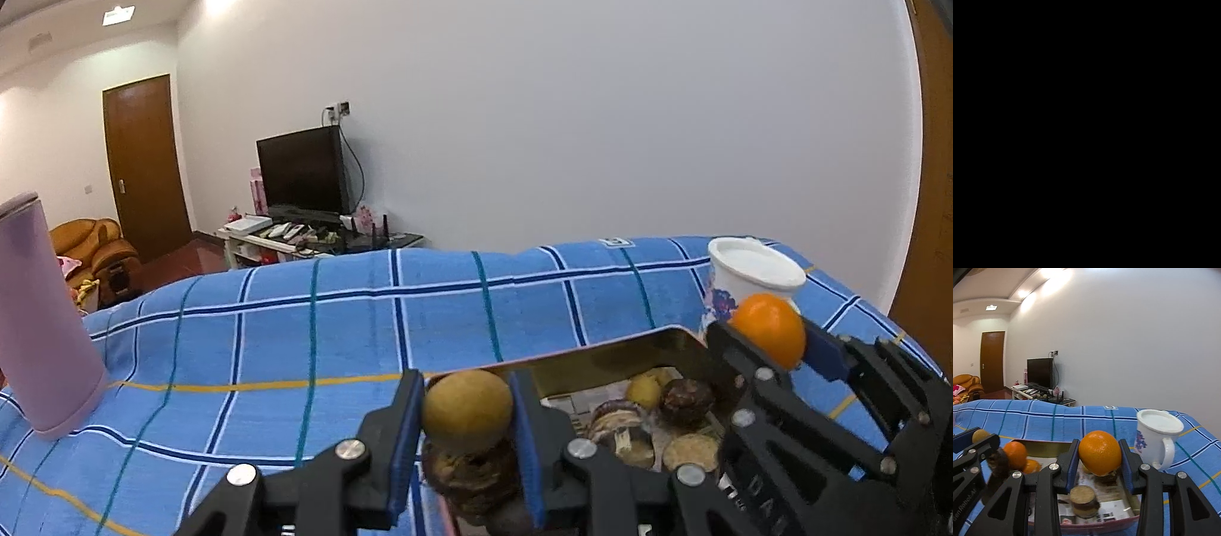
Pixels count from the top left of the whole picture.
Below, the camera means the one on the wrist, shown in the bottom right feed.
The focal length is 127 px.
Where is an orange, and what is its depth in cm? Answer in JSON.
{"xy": [1099, 452], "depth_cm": 9.1}
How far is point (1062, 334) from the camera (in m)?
1.50
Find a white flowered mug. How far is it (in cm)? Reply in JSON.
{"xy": [1157, 439], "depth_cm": 19.9}
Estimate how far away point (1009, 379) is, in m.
3.06
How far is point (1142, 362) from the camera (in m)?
1.05
